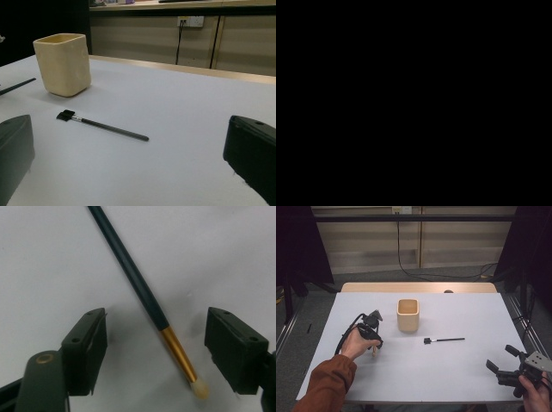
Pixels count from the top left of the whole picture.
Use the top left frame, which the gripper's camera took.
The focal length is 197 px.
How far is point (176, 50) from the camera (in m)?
1.482
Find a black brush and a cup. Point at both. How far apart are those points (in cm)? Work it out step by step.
Black brush: at (101, 125), depth ≈ 30.3 cm
Cup: at (63, 63), depth ≈ 35.7 cm
Offset across the image ≈ 12.9 cm
Depth offset = 35.7 − 30.3 = 5.4 cm
Straight-line distance = √(offset across the image² + depth offset²) = √(12.9² + 5.4²) = 14.0 cm
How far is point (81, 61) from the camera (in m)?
0.384
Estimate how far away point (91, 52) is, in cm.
169.7
